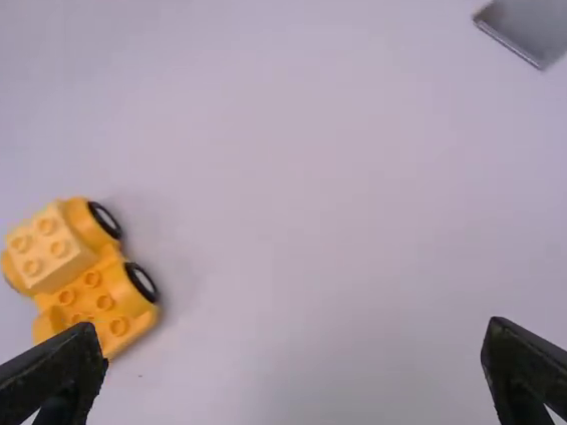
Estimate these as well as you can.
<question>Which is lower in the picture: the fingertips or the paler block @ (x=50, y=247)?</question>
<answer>The fingertips.</answer>
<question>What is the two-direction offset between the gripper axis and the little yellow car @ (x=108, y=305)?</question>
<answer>Left 9.7 centimeters, down 6.9 centimeters.</answer>
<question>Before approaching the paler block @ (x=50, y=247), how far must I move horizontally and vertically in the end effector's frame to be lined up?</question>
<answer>Left 12.6 centimeters, down 3.9 centimeters.</answer>
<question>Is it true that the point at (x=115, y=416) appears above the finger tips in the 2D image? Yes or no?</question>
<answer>No.</answer>
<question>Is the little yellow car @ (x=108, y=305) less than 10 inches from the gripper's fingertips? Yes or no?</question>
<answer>Yes.</answer>
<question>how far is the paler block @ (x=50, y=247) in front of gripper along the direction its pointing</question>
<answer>Around 10.2 centimeters.</answer>
